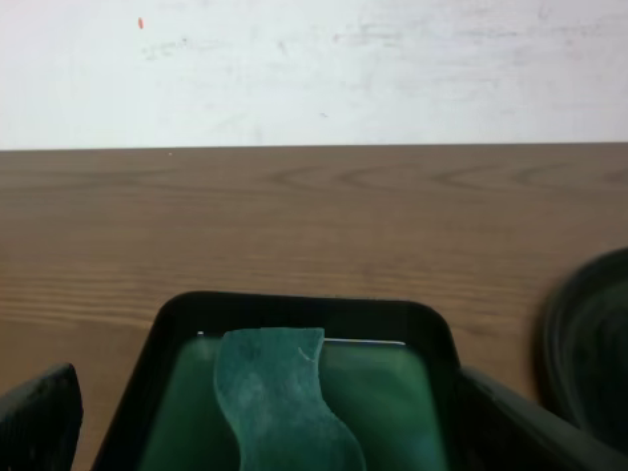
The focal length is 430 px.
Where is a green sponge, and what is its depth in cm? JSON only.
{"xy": [294, 439], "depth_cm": 22.6}
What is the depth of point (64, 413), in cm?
8.9
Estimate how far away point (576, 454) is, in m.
0.059
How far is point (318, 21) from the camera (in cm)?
52.2
